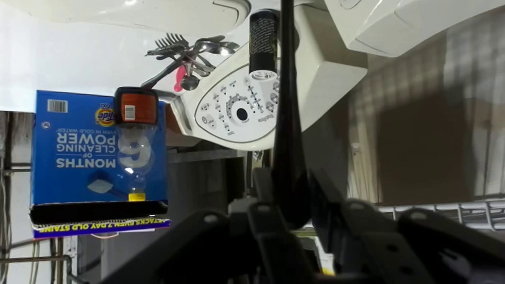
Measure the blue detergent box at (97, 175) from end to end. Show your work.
True size ≈ 31.5 cm
Endpoints: (94, 95), (100, 232)
Apparent size = sqrt((100 - 94)^2 + (232 - 95)^2) = 137 px
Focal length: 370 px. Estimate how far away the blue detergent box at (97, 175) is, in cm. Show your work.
Distance = focal length * true size / apparent size = 370 * 31.5 / 137 = 85.1 cm
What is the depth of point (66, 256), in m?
2.028
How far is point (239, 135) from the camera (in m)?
0.778
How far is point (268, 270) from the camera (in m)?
0.090
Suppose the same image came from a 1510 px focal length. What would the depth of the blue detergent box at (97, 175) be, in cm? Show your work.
Distance = focal length * true size / apparent size = 1510 * 31.5 / 137 = 347.2 cm
